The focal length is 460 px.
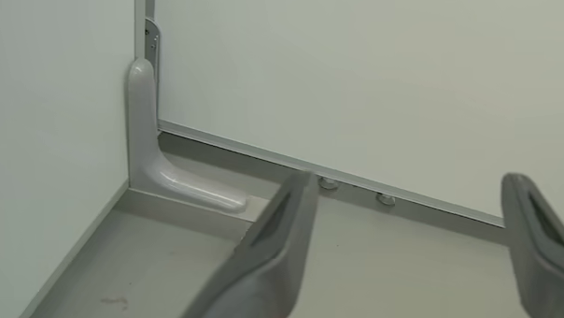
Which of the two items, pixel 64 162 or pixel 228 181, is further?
pixel 228 181

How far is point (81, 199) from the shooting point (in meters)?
0.542

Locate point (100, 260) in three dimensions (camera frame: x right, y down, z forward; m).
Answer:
(-0.227, 0.130, 0.655)

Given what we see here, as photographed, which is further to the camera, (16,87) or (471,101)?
(471,101)

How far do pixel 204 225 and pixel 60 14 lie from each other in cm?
38.3

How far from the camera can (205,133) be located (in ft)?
2.472

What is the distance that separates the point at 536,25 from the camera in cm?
52.6

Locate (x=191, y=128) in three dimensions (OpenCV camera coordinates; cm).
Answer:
(-13.1, -4.8, 75.5)

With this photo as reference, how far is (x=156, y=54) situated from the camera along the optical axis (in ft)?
2.229

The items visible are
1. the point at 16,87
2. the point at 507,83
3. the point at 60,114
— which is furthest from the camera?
the point at 507,83

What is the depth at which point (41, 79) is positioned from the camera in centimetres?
41.2

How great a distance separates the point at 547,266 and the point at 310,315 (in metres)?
0.590

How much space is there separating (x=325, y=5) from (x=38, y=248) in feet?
1.335

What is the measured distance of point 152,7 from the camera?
64.5cm

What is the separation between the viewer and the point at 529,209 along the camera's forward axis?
0.269 ft

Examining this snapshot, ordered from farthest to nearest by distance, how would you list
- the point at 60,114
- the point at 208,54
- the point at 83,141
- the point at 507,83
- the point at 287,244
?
the point at 208,54
the point at 507,83
the point at 83,141
the point at 60,114
the point at 287,244

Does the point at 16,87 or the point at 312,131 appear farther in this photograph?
the point at 312,131

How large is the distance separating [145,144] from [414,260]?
438mm

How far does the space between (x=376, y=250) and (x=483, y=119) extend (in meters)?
0.273

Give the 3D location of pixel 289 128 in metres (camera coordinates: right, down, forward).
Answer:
(0.016, -0.048, 0.712)

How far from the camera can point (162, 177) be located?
25.10 inches

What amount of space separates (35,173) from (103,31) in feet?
0.468

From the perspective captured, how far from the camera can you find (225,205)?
2.134 ft
